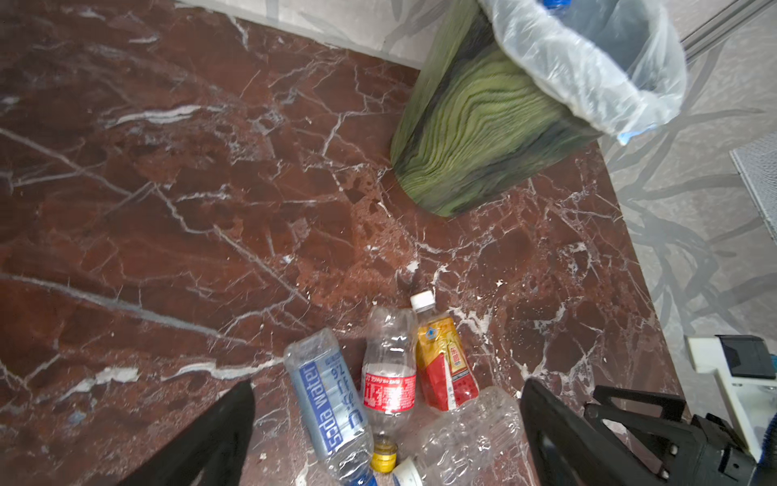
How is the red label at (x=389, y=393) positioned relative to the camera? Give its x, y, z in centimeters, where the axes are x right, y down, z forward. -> 0.3, 14.8, 28.3
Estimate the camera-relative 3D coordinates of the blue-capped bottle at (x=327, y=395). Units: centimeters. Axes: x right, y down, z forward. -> -5.7, 13.9, 26.3
